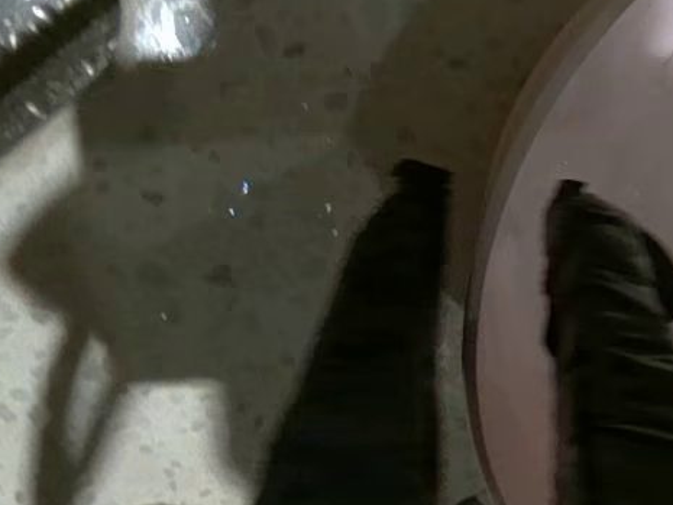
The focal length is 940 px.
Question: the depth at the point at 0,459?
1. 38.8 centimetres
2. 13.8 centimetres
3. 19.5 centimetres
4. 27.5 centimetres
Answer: 3

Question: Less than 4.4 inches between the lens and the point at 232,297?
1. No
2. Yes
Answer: 1

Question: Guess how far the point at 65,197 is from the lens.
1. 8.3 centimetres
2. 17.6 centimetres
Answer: 2

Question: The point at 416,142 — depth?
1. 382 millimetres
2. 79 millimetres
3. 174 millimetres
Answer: 3

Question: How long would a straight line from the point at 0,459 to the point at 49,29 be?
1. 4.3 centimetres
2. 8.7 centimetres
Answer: 2

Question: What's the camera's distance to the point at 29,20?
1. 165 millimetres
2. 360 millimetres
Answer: 1

